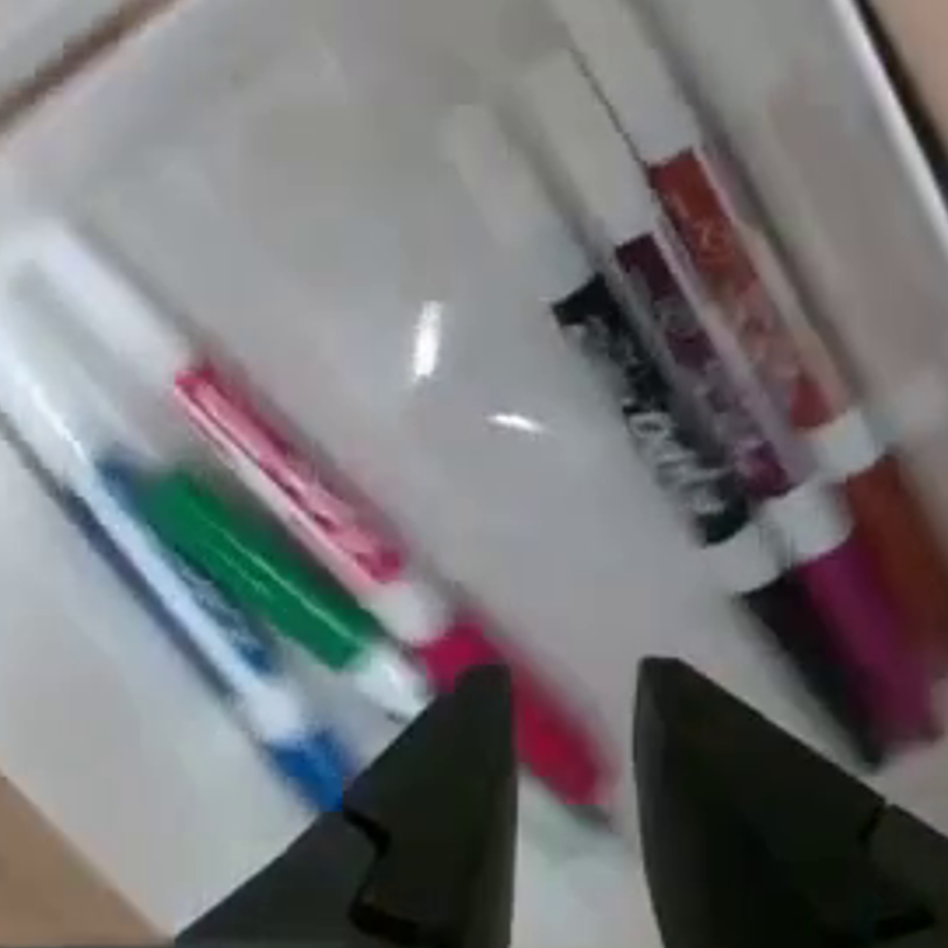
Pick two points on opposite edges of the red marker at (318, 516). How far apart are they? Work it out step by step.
Real span ~ 14.1 cm
Edge pixels: (28, 231), (605, 797)
Span in the image = sqrt((605 - 28)**2 + (797 - 231)**2) = 808 px
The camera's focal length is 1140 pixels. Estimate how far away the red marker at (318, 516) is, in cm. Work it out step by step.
Depth = focal length * real span / span in the image = 1140 * 14.1 / 808 = 19.9 cm
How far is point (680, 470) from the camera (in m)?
0.181
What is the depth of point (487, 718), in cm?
9.1
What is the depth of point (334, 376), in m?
0.186
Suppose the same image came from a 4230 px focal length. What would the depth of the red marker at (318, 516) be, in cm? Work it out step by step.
Depth = focal length * real span / span in the image = 4230 * 14.1 / 808 = 73.8 cm
